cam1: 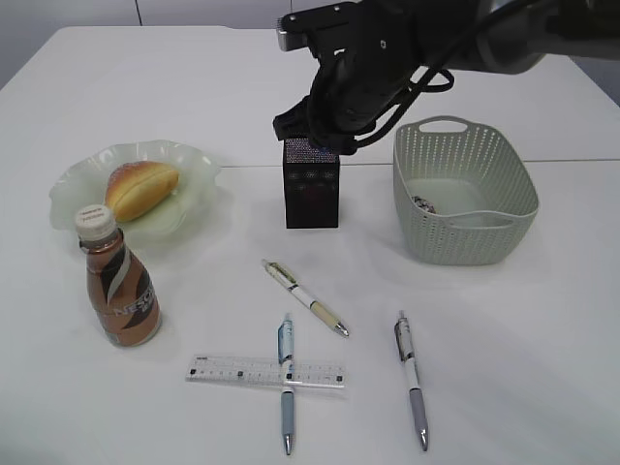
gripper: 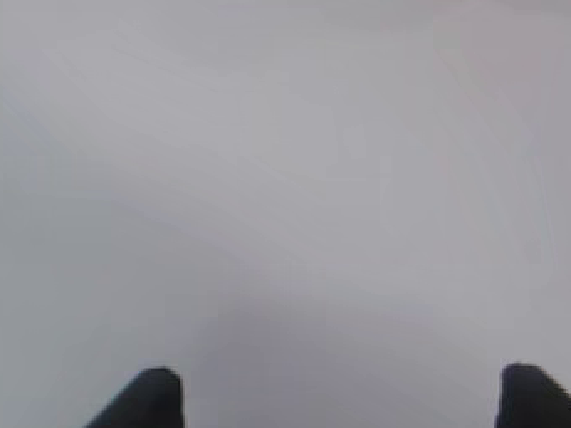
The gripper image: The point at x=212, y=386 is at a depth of 257 millimetres.
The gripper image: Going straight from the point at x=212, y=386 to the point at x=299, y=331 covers 32 millimetres.
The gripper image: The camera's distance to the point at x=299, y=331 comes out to 259 millimetres.
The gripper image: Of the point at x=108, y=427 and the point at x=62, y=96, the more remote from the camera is the point at x=62, y=96.
